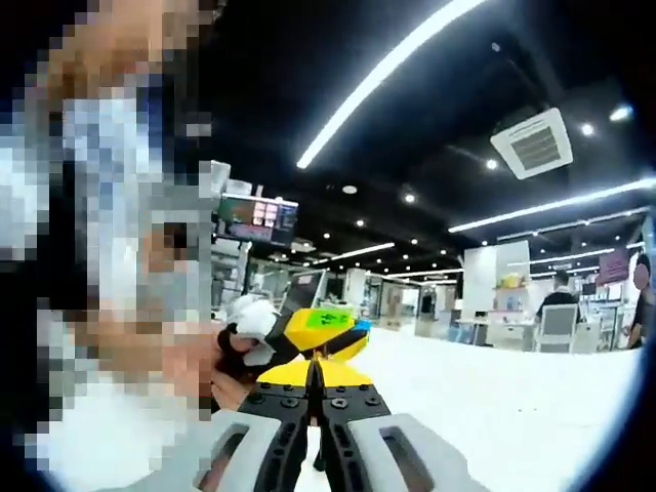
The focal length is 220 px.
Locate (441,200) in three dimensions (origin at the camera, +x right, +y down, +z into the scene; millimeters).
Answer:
(2189, -1037, 3378)

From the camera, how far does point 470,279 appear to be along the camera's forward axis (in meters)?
4.416

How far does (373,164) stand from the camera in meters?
3.011

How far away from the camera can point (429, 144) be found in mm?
2313

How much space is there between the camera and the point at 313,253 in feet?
18.478

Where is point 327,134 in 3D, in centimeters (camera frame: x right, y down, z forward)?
(8.3, -140.4, 218.7)

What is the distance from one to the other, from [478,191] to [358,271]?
11.488ft

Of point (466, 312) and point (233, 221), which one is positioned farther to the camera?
point (466, 312)

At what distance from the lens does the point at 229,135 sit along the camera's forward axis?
8.959 ft

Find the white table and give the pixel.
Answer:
[492, 400]

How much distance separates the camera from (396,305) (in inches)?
209.89

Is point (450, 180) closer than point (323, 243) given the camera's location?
Yes

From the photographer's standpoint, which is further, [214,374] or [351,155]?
[351,155]

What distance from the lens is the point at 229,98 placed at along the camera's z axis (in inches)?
80.68

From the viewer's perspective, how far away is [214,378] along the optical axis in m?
0.167

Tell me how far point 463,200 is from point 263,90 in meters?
3.598

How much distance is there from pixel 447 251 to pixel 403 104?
458.4cm

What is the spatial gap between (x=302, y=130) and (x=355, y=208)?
83.96 inches
